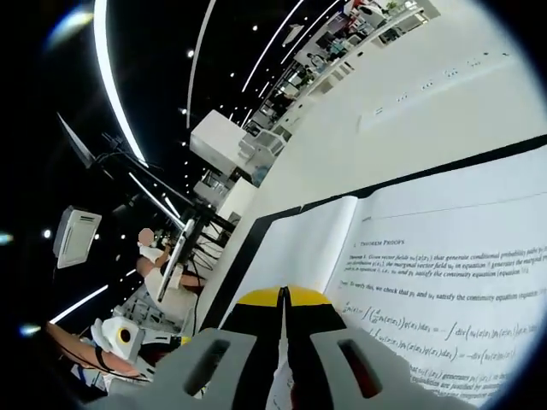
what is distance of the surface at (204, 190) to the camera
I'd say 472.4cm.
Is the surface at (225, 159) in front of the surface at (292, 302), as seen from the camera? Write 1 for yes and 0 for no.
0
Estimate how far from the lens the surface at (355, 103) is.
Estimated at 28.9cm.
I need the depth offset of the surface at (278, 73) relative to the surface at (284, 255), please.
It's 412.6cm farther away.
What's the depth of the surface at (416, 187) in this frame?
It's 8.1cm away.
